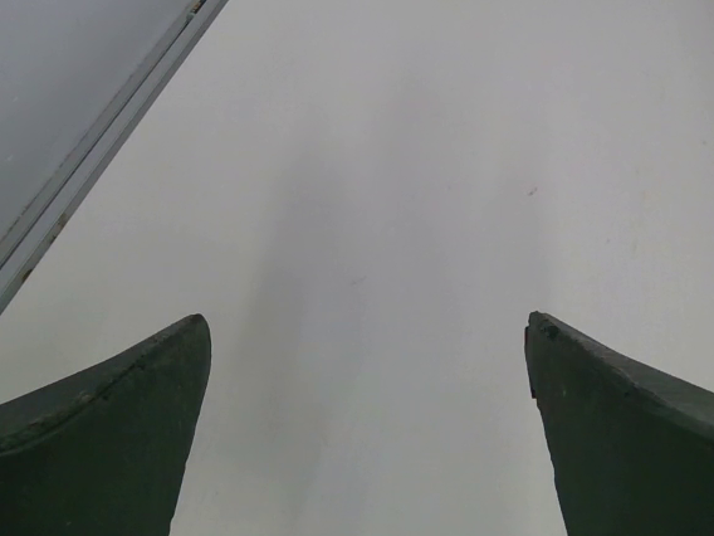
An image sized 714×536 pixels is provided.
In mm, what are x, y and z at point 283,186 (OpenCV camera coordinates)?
(-42, -46, 310)

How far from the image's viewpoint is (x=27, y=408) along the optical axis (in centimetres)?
8.5

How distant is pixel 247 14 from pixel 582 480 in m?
0.40

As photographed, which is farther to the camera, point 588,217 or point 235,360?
point 588,217

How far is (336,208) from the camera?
0.984 ft

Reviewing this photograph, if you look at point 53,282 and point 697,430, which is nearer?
point 697,430

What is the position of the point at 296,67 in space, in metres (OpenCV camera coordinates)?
(-0.041, -0.137, 0.369)

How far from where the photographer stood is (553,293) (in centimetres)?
26.8

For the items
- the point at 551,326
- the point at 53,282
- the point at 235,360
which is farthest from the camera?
the point at 53,282

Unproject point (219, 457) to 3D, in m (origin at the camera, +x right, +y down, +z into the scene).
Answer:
(-0.057, 0.079, 0.227)

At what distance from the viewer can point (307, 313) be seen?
26.4cm

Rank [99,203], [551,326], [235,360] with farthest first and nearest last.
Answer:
[99,203] > [235,360] > [551,326]

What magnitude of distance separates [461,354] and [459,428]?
35 millimetres

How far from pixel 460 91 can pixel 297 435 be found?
0.24 metres

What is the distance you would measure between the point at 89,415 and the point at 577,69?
37.8cm

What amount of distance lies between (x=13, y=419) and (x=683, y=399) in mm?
103

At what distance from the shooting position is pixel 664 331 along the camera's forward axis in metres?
0.26

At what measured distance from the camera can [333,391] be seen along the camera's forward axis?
24.2cm

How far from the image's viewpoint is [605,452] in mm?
100

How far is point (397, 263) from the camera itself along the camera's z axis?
0.918 ft

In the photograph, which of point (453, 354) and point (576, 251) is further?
point (576, 251)

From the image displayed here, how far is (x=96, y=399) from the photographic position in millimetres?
88

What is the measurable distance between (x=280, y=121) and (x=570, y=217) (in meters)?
0.18
